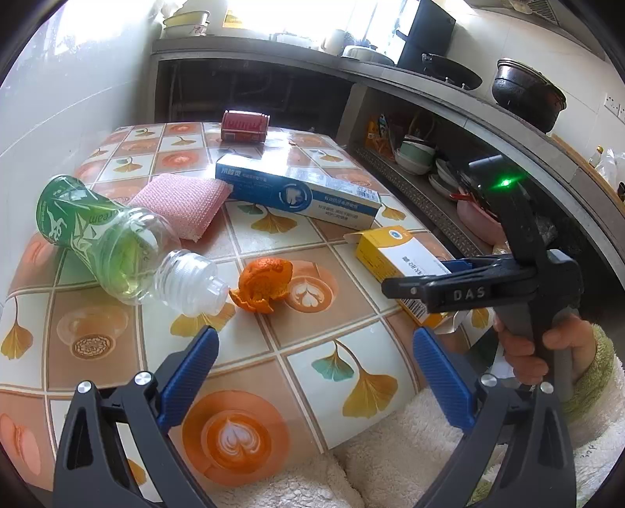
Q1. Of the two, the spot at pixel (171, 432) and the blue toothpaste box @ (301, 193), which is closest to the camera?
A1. spot at pixel (171, 432)

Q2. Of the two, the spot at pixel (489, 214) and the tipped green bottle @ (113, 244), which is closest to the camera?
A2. tipped green bottle @ (113, 244)

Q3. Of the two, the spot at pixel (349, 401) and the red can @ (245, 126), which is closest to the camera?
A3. spot at pixel (349, 401)

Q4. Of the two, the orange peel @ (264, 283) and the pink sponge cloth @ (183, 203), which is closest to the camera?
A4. orange peel

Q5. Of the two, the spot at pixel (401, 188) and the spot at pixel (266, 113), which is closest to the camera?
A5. spot at pixel (401, 188)

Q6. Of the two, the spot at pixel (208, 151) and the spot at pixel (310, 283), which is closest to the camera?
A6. spot at pixel (310, 283)

